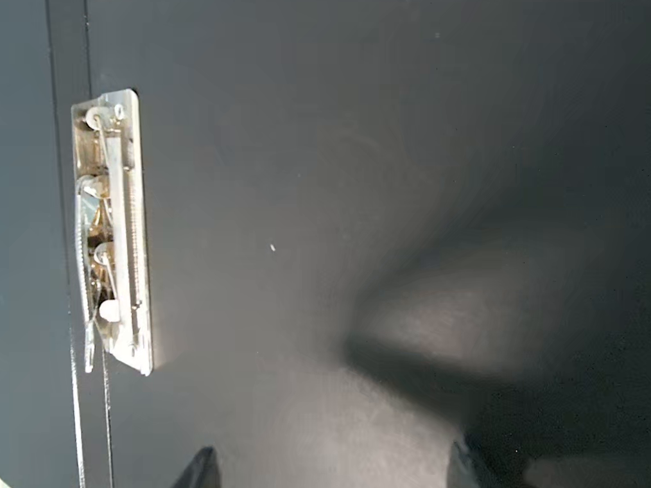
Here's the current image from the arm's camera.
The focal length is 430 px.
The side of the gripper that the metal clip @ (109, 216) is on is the left.
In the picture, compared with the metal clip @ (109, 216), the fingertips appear lower.
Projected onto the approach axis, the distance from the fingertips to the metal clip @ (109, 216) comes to 0.089 m.
